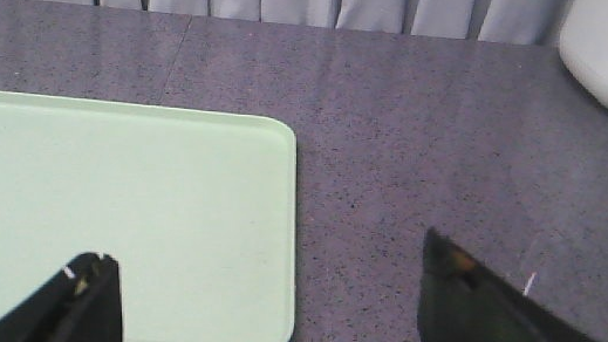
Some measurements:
lateral offset of the light green tray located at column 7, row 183 from the gripper fingers?
200 millimetres to the left, approximately.

Given the gripper's current pointing direction, how far ahead of the fingertips is the light green tray?
Still 313 millimetres.

